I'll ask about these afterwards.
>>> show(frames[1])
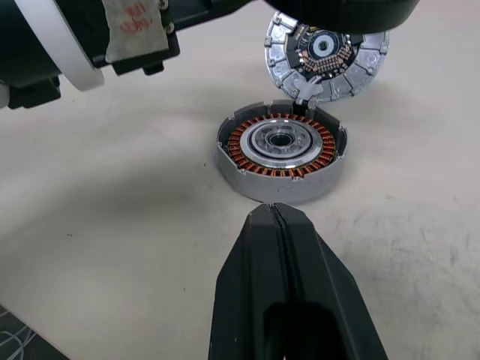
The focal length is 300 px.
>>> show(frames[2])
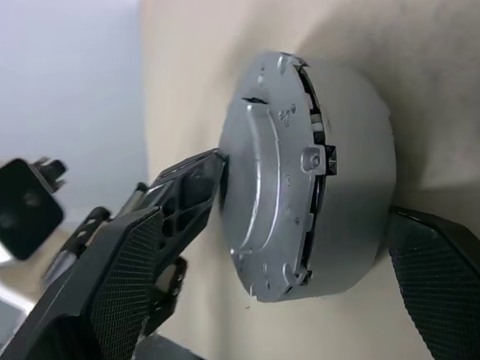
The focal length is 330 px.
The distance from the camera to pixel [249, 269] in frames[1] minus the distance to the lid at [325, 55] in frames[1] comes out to -16.7 cm.
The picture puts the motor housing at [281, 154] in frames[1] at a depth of 20.5 cm.
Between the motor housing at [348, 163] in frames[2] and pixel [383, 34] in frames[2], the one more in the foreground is the motor housing at [348, 163] in frames[2].
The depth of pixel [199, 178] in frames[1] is 22.7 cm.
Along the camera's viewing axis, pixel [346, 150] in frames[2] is 8.4 cm out.
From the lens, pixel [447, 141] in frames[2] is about 9.0 cm away.
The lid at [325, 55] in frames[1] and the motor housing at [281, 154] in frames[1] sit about 9.4 cm from each other.
